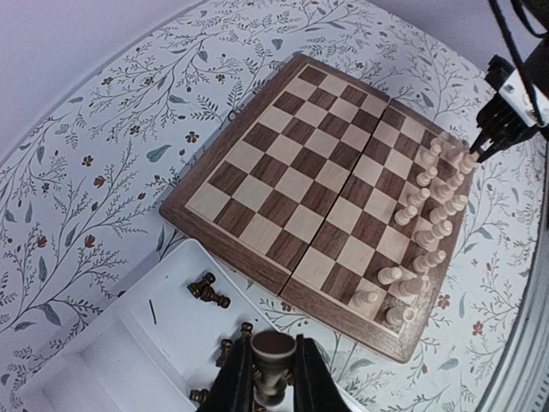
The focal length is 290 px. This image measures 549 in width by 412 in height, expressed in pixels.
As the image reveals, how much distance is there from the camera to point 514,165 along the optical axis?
1.179 feet

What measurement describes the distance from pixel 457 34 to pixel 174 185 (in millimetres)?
608

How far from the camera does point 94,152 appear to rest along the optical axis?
1.070 feet

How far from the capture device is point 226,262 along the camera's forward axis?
260 millimetres

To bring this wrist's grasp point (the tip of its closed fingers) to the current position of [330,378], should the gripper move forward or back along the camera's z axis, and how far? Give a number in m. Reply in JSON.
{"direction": "back", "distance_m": 0.028}

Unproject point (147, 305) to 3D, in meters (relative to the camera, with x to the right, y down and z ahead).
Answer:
(-0.122, 0.101, 0.258)

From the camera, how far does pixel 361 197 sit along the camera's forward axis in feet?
0.953

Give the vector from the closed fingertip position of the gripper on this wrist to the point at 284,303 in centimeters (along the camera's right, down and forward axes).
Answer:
(1.1, 4.6, 17.7)

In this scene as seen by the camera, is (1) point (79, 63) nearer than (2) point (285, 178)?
No

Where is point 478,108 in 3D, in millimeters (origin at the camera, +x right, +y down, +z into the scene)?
(354, -161, 401)

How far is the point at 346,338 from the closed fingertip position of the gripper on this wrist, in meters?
0.181

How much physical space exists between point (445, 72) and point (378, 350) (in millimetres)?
469

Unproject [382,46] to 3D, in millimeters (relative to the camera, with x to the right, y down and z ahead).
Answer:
(191, -271, 437)

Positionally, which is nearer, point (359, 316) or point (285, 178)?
point (359, 316)

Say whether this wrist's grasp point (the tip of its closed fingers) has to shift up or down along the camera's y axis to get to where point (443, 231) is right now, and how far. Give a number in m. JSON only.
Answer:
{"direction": "up", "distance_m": 0.025}

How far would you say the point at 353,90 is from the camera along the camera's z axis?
1.150 ft

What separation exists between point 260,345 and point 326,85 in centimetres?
34.0

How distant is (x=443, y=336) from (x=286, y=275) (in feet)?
0.632

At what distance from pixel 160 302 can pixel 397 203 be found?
262mm

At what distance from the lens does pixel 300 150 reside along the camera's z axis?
30.9 centimetres

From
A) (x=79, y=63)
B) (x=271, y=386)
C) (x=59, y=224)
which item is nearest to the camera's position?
(x=271, y=386)

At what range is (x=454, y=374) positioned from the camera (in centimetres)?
24.2

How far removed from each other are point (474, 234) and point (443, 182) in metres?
0.084

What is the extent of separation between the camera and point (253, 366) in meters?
0.073

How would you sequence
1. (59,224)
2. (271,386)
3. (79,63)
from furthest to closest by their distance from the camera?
1. (79,63)
2. (59,224)
3. (271,386)

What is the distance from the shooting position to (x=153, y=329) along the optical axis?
0.823 feet

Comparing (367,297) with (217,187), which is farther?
(217,187)
